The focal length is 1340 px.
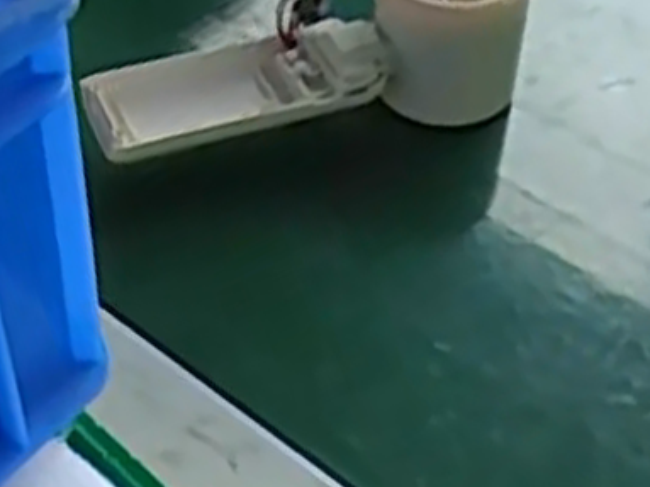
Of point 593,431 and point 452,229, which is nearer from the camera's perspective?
point 593,431

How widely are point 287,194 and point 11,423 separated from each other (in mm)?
205

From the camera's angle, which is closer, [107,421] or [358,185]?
[107,421]

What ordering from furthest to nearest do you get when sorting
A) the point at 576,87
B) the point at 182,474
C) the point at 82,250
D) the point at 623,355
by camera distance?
the point at 576,87
the point at 623,355
the point at 182,474
the point at 82,250

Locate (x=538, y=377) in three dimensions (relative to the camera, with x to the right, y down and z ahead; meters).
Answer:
(0.067, 0.042, 0.425)

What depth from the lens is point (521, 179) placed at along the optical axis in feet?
1.67

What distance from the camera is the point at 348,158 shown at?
53.1 cm

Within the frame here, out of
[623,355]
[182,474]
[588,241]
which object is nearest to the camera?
[182,474]

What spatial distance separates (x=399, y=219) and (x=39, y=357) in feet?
0.65

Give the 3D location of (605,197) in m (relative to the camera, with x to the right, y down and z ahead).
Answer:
(0.101, -0.017, 0.490)

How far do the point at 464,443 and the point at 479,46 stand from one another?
161 mm

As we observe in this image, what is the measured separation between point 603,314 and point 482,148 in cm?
9.9

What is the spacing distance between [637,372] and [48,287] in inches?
7.51

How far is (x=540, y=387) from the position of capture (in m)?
0.42

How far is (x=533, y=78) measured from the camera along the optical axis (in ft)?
1.71

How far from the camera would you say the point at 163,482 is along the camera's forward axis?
378 millimetres

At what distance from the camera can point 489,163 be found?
51.9 centimetres

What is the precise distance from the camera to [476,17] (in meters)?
0.48

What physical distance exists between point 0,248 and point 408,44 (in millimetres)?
216

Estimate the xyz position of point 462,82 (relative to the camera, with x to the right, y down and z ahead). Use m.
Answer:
(0.051, -0.060, 0.504)

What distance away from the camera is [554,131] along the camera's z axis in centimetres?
51.5

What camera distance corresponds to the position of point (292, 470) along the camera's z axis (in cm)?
38.4

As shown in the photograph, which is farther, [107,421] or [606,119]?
[606,119]
